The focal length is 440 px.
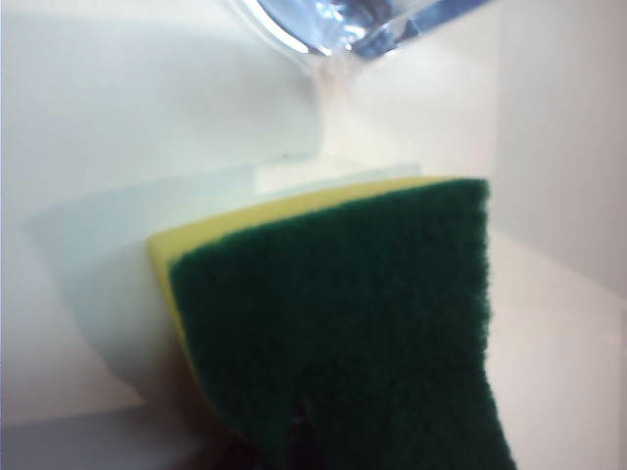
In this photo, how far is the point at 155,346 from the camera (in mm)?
94

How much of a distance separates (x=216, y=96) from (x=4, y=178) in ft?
0.145

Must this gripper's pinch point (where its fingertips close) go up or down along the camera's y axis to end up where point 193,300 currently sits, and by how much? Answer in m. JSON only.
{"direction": "up", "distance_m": 0.027}

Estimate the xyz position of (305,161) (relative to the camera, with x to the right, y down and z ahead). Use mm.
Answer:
(-4, -19, 112)

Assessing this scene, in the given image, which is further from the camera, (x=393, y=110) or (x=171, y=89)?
(x=393, y=110)

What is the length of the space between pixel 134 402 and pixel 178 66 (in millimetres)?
72

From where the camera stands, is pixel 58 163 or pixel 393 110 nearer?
pixel 58 163

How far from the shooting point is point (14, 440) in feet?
0.270

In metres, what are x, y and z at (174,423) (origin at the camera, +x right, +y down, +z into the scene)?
(-0.032, 0.041, 0.097)

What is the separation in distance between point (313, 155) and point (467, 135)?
56 millimetres

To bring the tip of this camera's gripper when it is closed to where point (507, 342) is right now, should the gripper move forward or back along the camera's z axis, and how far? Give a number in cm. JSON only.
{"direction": "forward", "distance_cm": 5.5}

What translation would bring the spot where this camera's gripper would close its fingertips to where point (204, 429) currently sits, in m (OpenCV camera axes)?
(-0.017, 0.005, 0.005)

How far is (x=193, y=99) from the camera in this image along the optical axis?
0.098 metres

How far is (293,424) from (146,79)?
0.075 meters

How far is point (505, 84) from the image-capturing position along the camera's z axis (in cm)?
14.8

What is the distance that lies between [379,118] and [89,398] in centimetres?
9.6

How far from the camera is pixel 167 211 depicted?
3.75 inches

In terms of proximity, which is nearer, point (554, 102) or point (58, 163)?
point (58, 163)

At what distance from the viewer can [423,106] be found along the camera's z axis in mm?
130

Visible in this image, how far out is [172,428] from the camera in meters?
0.097

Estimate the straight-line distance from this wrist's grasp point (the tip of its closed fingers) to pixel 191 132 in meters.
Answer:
0.064

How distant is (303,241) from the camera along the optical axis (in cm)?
7.8

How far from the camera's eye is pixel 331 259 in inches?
3.19

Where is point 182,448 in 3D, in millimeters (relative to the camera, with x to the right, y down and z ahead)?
(-30, 47, 98)

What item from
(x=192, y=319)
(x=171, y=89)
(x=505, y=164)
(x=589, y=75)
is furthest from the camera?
(x=589, y=75)

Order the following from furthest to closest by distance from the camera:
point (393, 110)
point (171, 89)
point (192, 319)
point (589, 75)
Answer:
point (589, 75)
point (393, 110)
point (171, 89)
point (192, 319)

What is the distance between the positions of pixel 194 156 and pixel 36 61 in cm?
3.3
